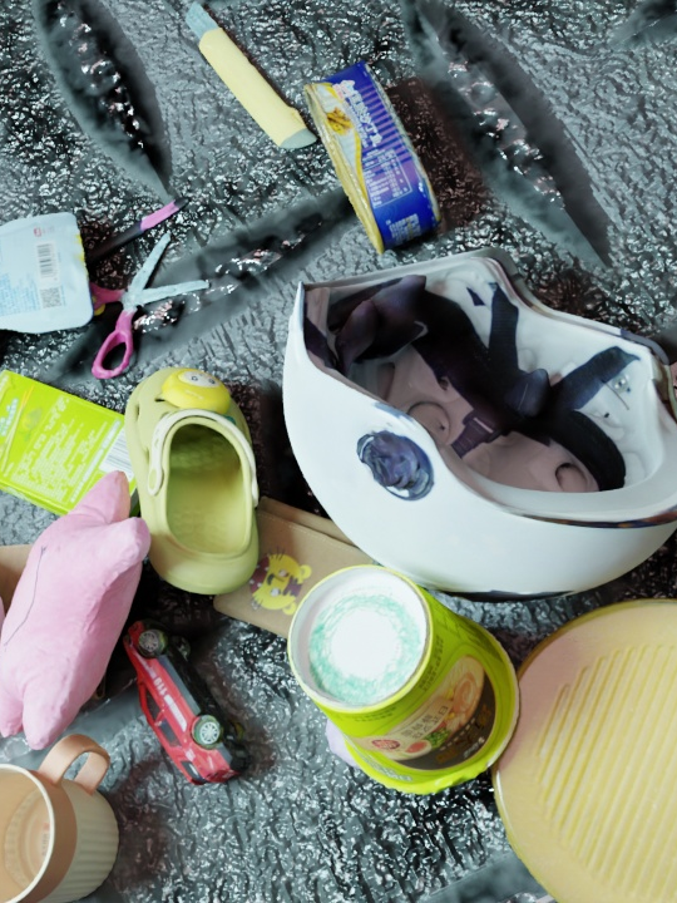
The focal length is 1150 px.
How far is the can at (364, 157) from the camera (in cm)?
83.6
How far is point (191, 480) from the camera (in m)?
0.725
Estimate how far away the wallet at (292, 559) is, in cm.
76.8
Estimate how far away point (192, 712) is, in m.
0.736
